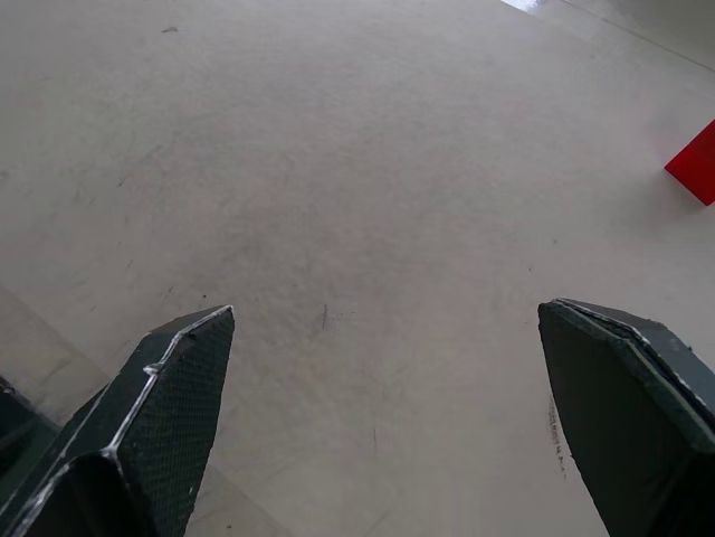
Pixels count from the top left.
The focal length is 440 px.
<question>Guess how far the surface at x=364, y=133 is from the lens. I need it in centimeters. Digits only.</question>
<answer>21.9</answer>
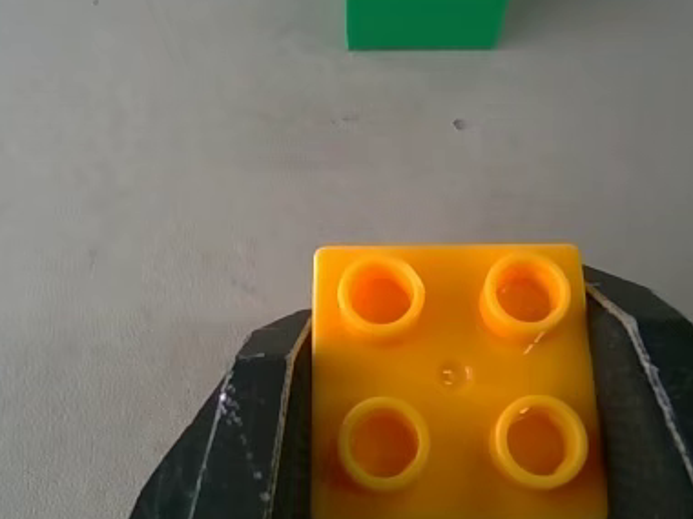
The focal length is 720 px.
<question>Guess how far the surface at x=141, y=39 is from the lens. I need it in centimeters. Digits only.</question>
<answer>15.2</answer>
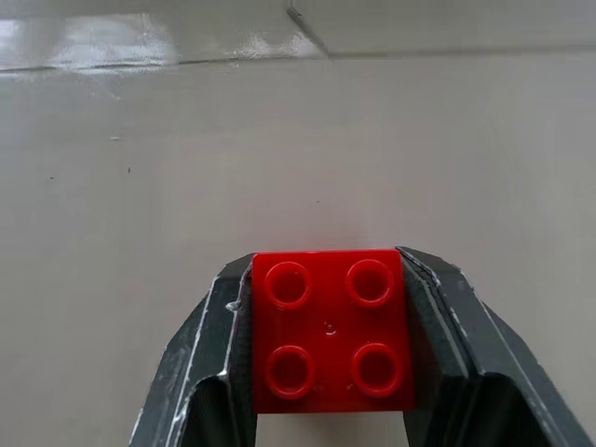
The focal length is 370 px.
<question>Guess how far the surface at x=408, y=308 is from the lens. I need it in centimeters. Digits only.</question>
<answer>7.6</answer>
